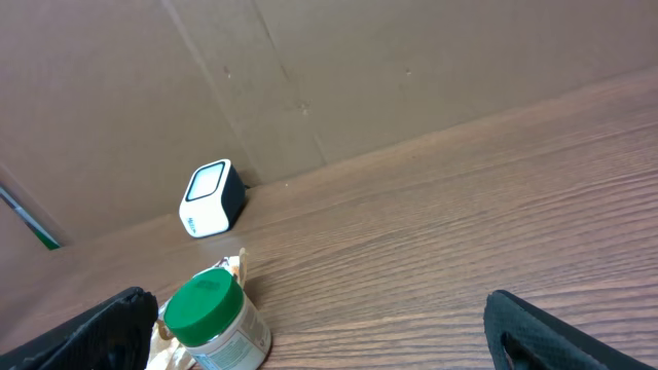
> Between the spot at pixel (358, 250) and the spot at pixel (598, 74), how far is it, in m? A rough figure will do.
About 0.47 metres
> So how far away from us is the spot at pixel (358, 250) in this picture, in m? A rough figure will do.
About 0.40 metres
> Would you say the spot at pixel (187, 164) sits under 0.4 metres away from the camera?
No
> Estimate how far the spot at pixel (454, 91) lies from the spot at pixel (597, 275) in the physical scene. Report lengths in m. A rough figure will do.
About 0.37 metres
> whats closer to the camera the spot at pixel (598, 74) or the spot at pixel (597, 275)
The spot at pixel (597, 275)
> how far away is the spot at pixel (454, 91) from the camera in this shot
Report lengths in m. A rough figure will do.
About 0.56 metres
